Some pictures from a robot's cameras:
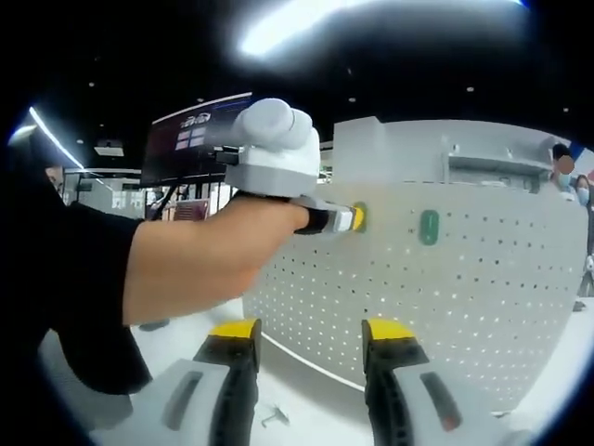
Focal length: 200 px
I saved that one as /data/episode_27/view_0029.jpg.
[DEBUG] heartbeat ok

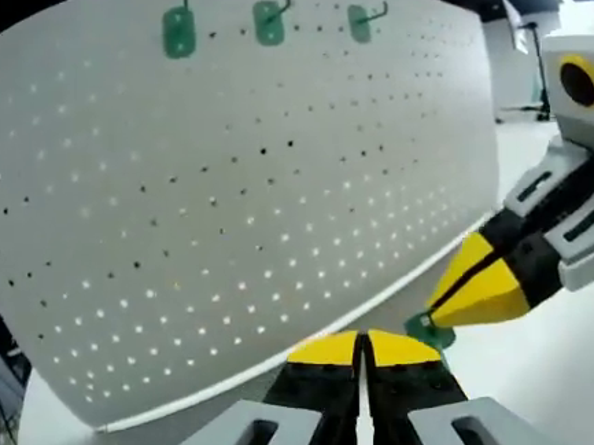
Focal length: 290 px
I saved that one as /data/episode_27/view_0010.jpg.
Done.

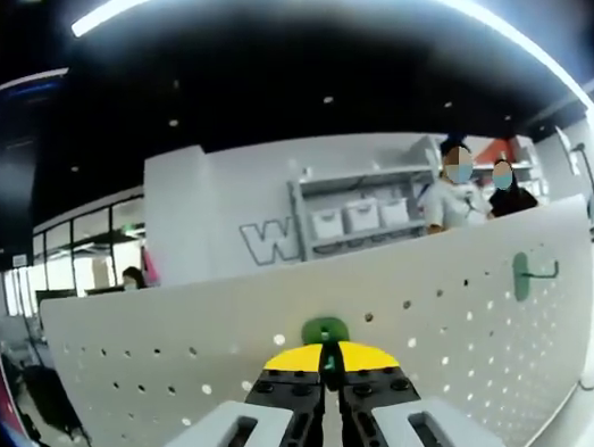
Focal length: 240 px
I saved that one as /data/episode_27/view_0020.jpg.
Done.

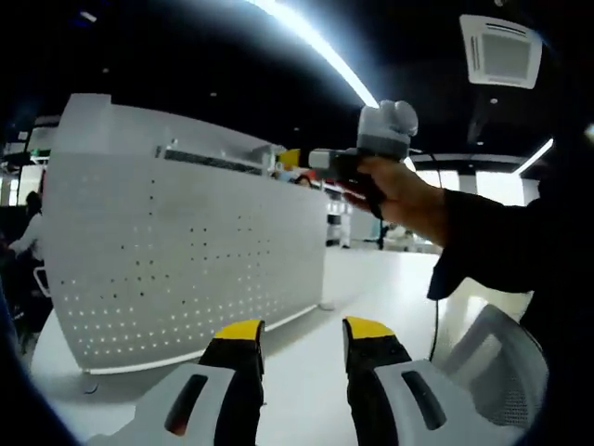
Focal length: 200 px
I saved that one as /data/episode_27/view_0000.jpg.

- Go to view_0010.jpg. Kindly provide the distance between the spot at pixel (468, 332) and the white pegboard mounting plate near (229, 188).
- 260 millimetres
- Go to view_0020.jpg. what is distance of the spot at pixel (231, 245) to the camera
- 2538 millimetres
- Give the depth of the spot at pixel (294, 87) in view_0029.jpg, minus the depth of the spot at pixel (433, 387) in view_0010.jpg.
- 2133 millimetres
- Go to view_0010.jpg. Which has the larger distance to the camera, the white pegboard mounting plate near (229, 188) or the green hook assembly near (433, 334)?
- The white pegboard mounting plate
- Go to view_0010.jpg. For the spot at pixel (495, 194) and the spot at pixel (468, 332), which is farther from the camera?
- The spot at pixel (495, 194)
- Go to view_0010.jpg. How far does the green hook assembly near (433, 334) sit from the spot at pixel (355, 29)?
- 278 millimetres
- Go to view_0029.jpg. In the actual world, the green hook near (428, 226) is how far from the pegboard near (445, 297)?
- 98 millimetres
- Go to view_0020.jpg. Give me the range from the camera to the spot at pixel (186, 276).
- 2312 millimetres
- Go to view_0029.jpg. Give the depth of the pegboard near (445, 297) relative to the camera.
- 200 millimetres
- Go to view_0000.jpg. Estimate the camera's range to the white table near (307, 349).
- 374 millimetres
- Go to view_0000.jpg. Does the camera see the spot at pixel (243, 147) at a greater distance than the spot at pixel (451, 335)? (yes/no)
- Yes
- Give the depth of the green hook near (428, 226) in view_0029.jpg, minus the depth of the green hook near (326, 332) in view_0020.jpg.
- 102 millimetres
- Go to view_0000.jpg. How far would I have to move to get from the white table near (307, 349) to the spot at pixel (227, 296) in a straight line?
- 205 millimetres
